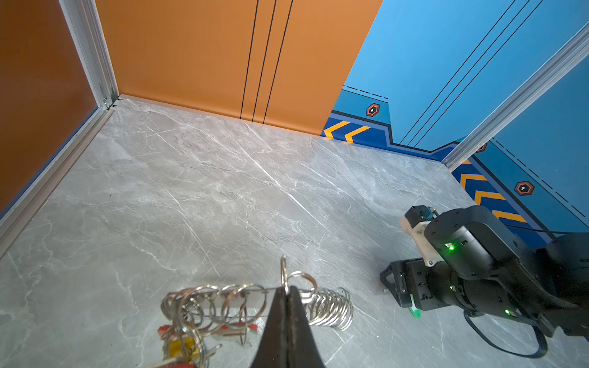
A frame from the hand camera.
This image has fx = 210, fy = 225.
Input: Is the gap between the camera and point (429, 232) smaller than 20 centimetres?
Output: No
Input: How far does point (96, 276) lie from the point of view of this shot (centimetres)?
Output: 28.3 centimetres
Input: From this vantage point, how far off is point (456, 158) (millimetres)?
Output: 840 millimetres
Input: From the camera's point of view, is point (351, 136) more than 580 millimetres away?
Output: Yes
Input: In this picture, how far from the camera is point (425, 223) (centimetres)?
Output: 34.4 centimetres
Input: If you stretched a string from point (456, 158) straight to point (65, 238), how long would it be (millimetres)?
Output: 1164 millimetres
